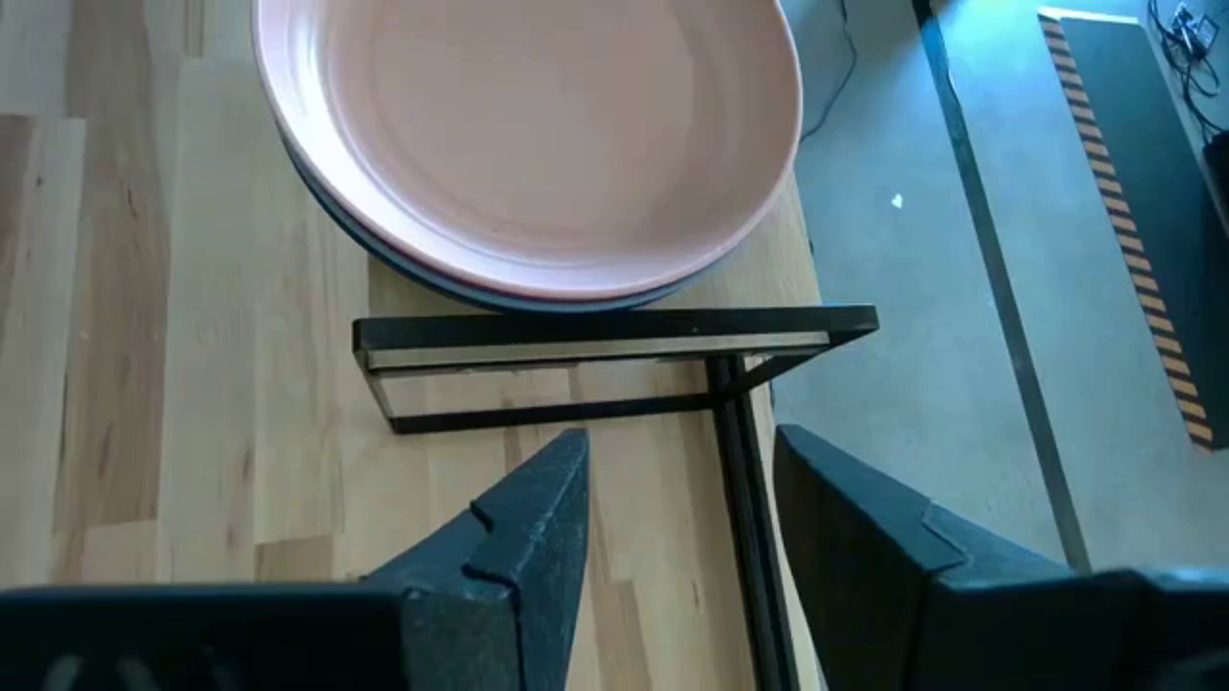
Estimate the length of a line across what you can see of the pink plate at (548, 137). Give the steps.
Actual size ≈ 17.6 cm
Edges: (298, 150), (794, 150)
Apparent size = 794 − 298 = 496 px
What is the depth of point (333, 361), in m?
0.363
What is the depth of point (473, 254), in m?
0.214
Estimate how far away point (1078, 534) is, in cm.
161.5
